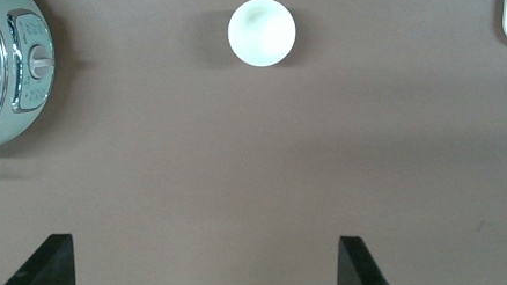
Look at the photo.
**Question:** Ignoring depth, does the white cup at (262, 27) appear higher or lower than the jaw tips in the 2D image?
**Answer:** higher

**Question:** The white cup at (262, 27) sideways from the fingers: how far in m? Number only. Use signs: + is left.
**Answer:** -0.042

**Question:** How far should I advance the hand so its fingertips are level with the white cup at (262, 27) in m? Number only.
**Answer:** 0.361

